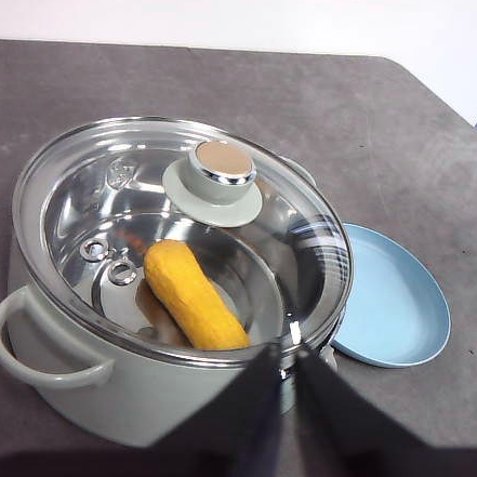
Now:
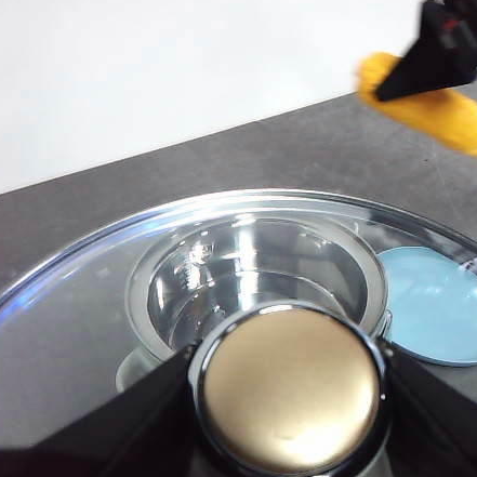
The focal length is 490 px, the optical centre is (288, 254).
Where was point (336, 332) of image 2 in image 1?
moved
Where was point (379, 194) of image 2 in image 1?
[312, 167]
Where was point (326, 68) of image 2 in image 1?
[275, 16]
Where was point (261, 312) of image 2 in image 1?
moved
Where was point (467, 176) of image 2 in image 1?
[397, 173]
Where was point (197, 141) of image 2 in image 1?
[113, 47]
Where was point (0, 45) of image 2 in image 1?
out of view
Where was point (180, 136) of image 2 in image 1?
[93, 35]
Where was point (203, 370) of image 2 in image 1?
moved
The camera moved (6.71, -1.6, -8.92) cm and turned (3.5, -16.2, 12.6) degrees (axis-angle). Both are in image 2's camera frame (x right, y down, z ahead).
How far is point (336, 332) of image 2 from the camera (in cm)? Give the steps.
In image 1: it moved, so can't triangulate
Depth ≈ 10.5 cm
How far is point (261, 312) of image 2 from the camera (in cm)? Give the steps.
In image 1: it moved, so can't triangulate
Depth ≈ 10.9 cm
